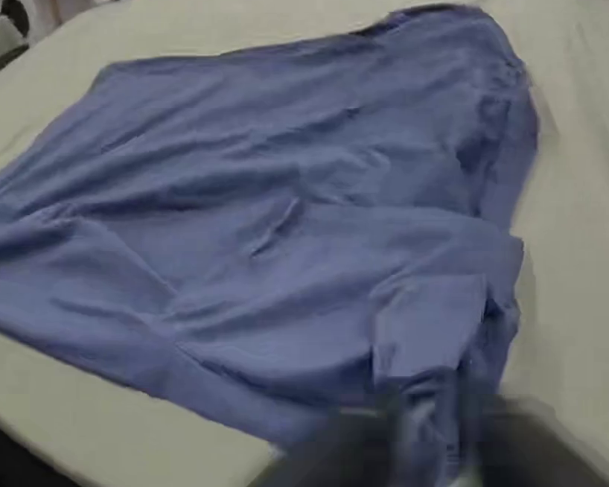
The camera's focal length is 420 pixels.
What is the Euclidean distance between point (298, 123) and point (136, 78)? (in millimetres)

~357 mm.

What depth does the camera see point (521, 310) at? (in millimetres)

~219 mm.

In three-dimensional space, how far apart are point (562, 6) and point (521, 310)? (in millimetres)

~598 mm.

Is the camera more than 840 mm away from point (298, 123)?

No.

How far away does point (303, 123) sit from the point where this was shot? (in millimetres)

~376 mm.

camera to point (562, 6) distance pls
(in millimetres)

~521 mm.

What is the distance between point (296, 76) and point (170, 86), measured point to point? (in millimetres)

~194 mm.

